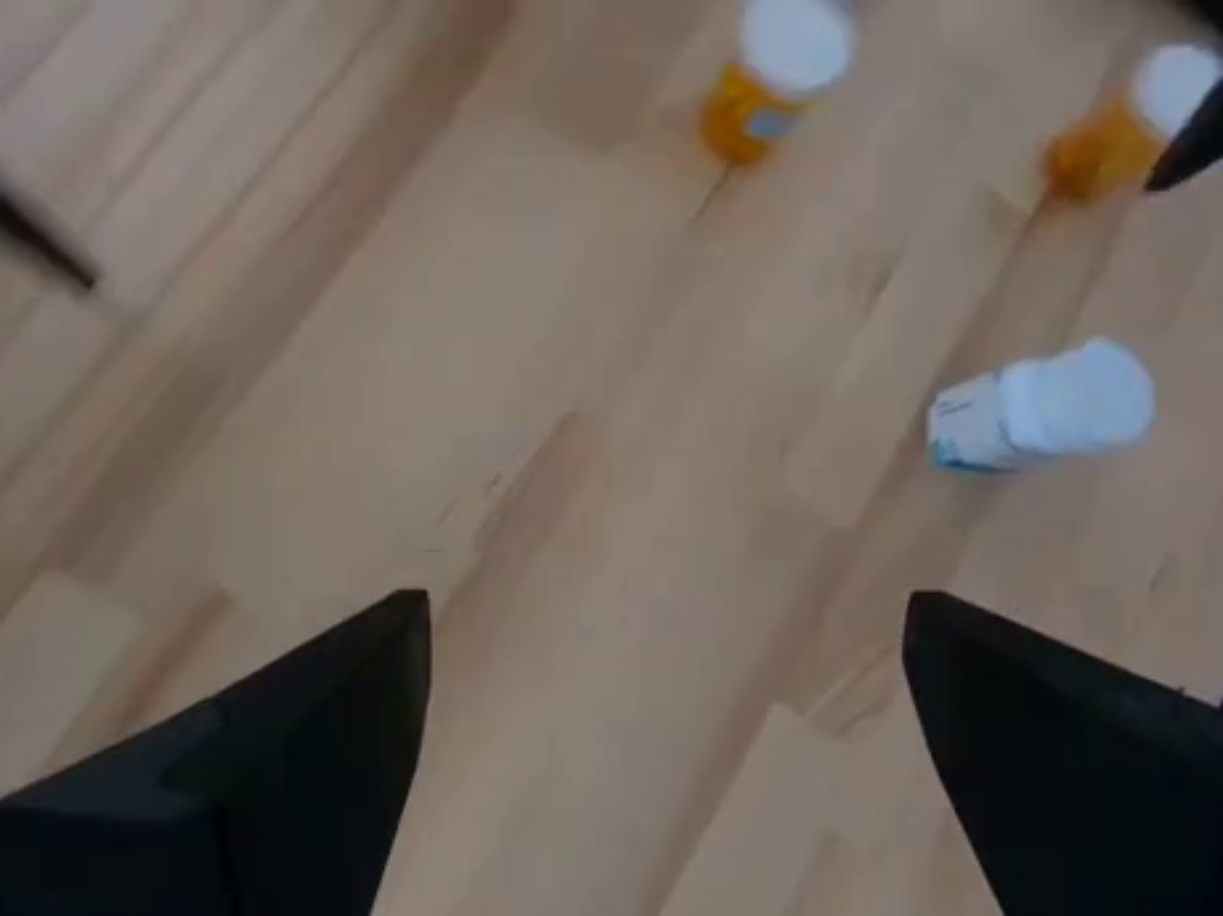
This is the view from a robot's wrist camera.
width of the white bottle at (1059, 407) less than 6 centimetres?
Answer: yes
What 3D move in camera directions (left/right, up/down, forward/back) takes the white cap at (1184, 70) to the position of the white bottle at (1059, 407)? A rough figure will do.
Answer: 8 centimetres left, then 15 centimetres down, then 5 centimetres back
